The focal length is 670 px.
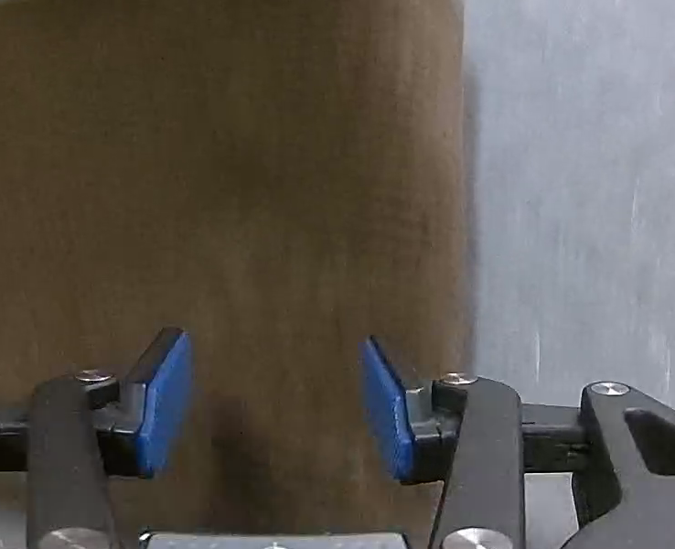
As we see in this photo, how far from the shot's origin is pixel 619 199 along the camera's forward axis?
0.953 ft

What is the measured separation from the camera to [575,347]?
0.259 m

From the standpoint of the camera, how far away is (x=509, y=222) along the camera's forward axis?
293mm

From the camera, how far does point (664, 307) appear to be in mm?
260

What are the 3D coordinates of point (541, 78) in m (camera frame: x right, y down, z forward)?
(0.106, -0.098, 0.335)

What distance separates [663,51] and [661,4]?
0.147 ft

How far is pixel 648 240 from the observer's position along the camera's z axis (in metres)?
0.277

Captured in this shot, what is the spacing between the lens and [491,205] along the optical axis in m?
0.299

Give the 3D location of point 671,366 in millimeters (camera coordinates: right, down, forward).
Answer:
(130, 39, 247)

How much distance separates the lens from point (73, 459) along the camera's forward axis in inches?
2.98

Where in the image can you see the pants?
[175, 142]

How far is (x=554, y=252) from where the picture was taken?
28.2cm

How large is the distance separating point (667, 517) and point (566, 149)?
0.268 metres
